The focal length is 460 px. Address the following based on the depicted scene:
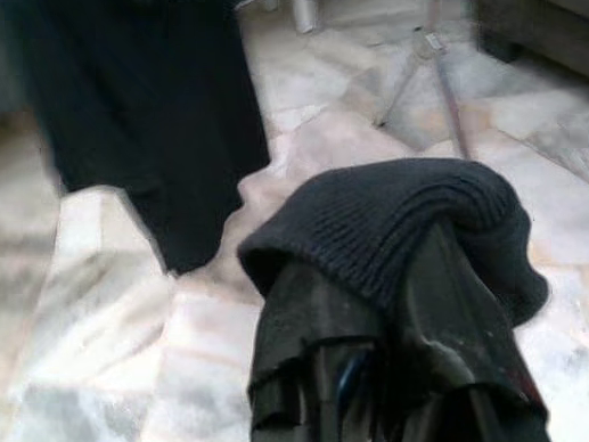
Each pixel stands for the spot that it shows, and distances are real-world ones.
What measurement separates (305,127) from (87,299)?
2.163 feet

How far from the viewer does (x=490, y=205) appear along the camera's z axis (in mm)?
80

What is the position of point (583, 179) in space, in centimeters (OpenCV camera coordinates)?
(60.0, -8.6, 94.9)

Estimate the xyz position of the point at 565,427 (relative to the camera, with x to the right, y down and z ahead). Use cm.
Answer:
(41.0, 31.3, 68.2)

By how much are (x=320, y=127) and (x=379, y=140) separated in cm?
16.5

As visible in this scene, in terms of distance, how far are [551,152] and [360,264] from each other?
1.114 metres

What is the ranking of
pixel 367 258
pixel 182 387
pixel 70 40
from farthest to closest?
pixel 182 387 > pixel 70 40 > pixel 367 258

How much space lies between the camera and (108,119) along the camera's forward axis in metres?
0.514

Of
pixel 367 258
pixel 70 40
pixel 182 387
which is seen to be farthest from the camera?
pixel 182 387

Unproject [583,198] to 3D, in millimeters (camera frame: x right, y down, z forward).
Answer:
(582, -44, 919)

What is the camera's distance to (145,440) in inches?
31.26

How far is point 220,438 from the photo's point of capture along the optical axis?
0.771 m

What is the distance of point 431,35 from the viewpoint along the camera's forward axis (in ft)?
2.544

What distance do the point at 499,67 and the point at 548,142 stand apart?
31.2 centimetres

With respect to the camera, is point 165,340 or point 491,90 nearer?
point 165,340

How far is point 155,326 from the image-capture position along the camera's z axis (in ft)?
3.050

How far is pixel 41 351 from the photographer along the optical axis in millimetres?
949

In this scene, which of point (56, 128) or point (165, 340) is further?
point (165, 340)

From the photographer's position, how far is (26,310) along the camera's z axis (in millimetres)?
1025

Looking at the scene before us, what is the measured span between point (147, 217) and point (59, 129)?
0.229 meters

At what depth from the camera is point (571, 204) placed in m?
0.918

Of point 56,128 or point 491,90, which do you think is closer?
point 56,128

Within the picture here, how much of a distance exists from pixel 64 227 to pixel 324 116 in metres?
0.707
